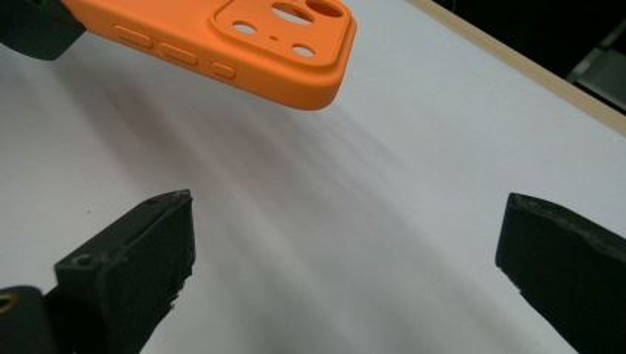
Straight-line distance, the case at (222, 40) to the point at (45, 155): 13.7 cm.
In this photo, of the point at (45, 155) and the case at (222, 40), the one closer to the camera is the case at (222, 40).
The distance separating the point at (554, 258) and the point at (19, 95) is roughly 26.8 cm.
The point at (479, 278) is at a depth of 16.8 cm.
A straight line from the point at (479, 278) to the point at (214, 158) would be 15.9 cm long.
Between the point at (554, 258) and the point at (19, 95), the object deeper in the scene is the point at (19, 95).
